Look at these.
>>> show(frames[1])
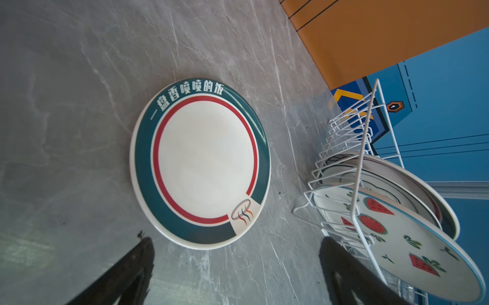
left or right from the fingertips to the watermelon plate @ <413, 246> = right
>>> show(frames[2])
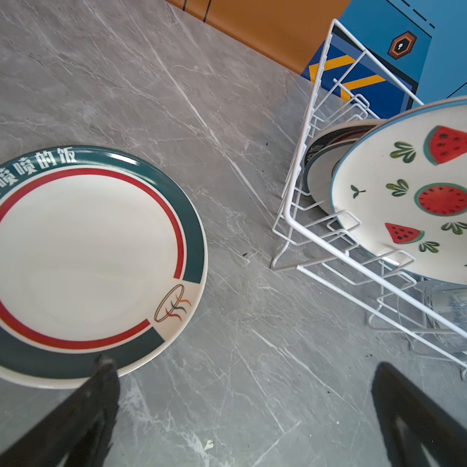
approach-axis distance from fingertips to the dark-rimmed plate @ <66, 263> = 11.3 cm
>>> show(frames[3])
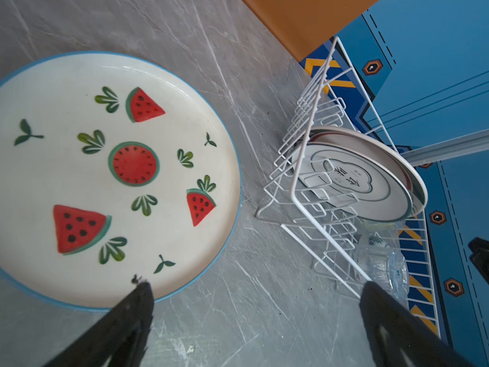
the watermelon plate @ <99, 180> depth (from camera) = 17.6 cm
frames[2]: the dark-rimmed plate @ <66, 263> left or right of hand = left
